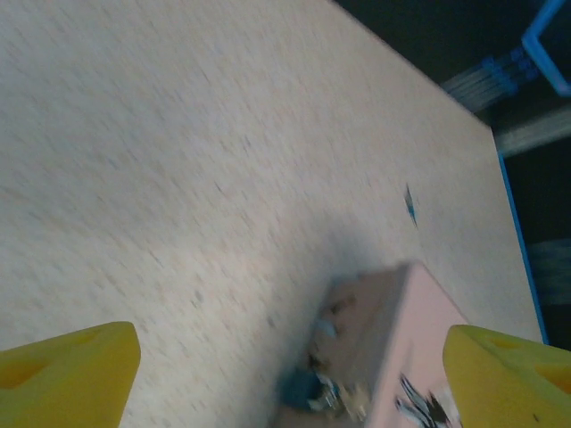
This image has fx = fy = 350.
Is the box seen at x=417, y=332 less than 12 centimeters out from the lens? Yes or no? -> no
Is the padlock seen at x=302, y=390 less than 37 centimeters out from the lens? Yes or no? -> yes
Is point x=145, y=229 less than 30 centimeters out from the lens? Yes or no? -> yes
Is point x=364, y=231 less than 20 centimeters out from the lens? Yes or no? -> no
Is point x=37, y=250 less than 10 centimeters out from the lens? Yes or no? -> no
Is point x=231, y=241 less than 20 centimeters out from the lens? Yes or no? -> no
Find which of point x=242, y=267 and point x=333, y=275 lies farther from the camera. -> point x=333, y=275
